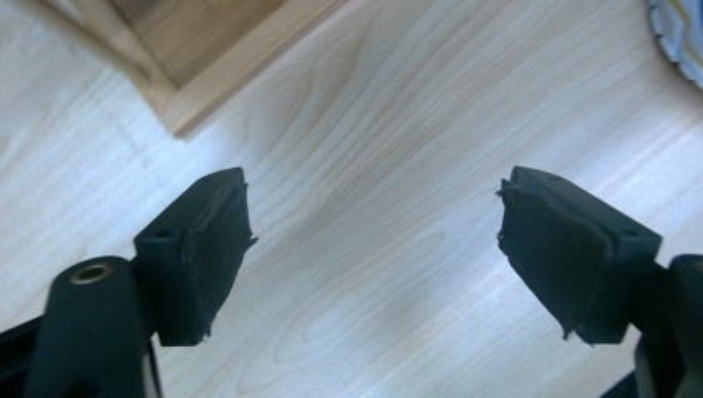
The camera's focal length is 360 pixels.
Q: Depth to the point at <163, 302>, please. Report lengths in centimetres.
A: roughly 7.3 cm
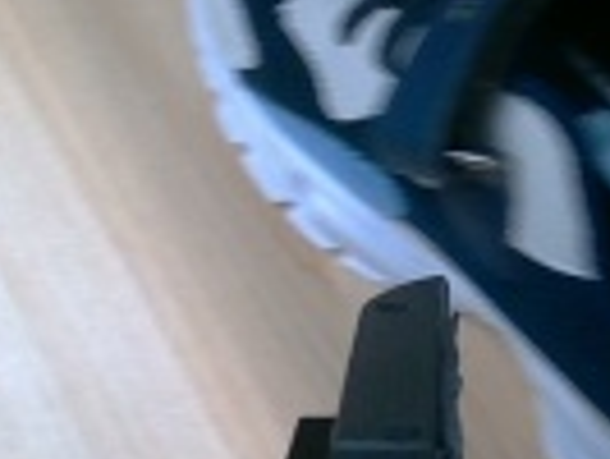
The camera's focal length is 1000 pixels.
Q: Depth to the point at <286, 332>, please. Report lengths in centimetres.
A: roughly 23.9 cm
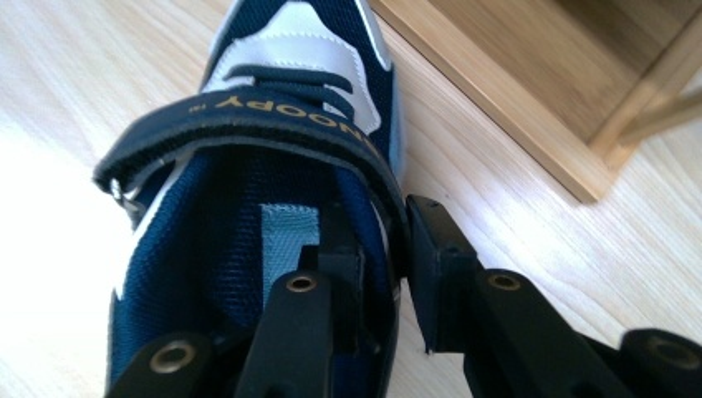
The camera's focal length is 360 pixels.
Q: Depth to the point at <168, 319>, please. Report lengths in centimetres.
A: roughly 7.6 cm
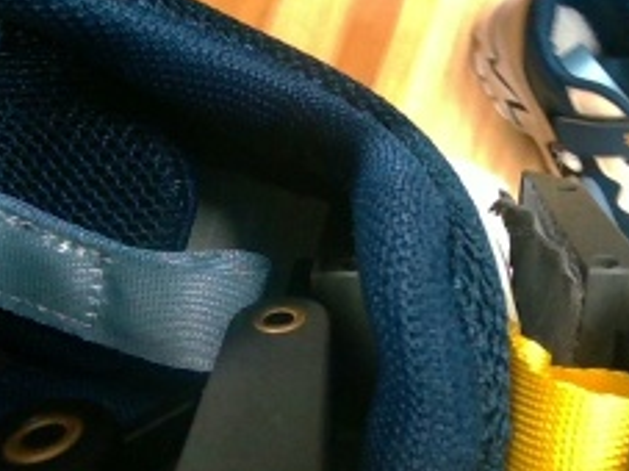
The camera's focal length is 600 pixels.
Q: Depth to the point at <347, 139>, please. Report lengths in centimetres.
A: roughly 9.3 cm
